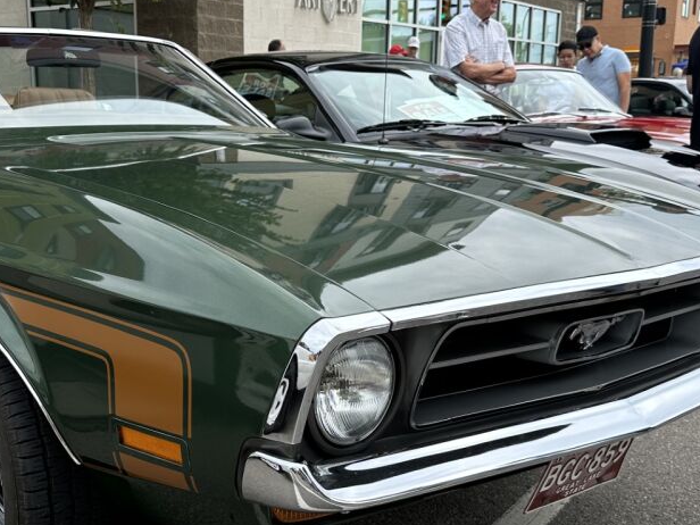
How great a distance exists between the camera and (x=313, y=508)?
166 centimetres

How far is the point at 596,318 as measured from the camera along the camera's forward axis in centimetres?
221

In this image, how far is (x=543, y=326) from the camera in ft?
6.98

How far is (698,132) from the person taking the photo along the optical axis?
6214mm

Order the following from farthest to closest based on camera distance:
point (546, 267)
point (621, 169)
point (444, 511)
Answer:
point (621, 169)
point (444, 511)
point (546, 267)

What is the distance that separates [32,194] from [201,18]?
9.20 m

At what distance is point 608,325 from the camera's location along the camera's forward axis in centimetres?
229

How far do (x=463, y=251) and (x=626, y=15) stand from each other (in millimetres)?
45476

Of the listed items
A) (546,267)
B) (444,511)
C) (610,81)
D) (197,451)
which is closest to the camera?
(197,451)

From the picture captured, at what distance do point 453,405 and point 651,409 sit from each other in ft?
1.57

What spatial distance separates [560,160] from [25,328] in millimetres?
2194

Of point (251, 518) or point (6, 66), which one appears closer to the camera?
point (251, 518)

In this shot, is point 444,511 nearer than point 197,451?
No

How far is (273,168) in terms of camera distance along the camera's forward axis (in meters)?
2.62

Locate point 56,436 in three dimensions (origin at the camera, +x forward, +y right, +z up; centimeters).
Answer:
(203, -64, -38)

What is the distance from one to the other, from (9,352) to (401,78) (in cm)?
408

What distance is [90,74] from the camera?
3.48 meters

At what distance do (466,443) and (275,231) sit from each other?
1.87 feet

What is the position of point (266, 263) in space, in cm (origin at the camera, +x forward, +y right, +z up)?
(180, -16, 0)

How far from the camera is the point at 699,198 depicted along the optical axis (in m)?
3.11

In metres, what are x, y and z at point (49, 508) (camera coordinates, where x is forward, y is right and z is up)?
(2.04, -0.66, -0.54)

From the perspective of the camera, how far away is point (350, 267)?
185 cm

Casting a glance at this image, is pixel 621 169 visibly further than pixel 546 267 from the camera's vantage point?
Yes
